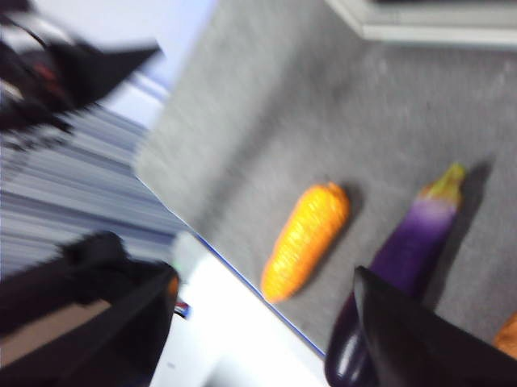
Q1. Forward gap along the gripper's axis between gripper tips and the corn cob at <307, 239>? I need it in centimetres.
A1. about 20 centimetres

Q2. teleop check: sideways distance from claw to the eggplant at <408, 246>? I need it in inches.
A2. right by 4 inches

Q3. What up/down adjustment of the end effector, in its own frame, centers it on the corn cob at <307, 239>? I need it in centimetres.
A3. down by 10 centimetres

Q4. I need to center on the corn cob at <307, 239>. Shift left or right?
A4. right

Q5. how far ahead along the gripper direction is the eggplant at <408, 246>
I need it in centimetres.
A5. about 14 centimetres

